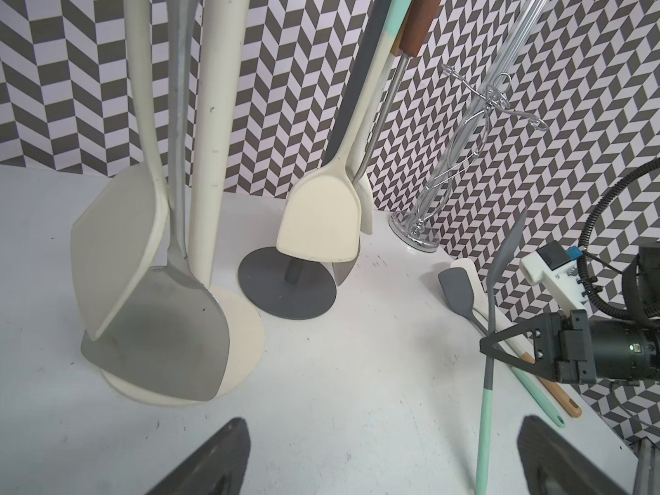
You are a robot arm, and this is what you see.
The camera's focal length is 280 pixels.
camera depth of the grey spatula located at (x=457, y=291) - 51.8cm
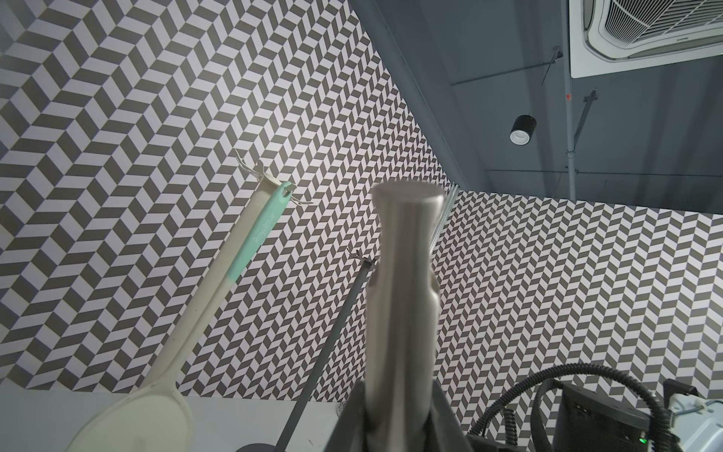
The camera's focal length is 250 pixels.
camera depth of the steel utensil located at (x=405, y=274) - 5.9cm
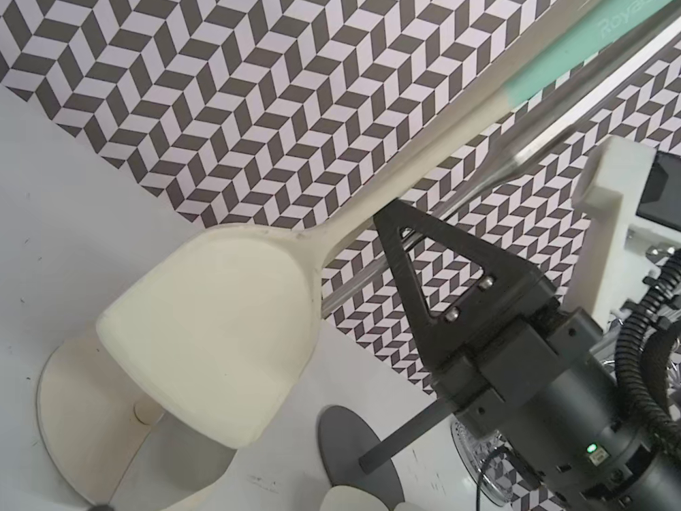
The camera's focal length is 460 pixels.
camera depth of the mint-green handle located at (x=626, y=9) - 18.4cm
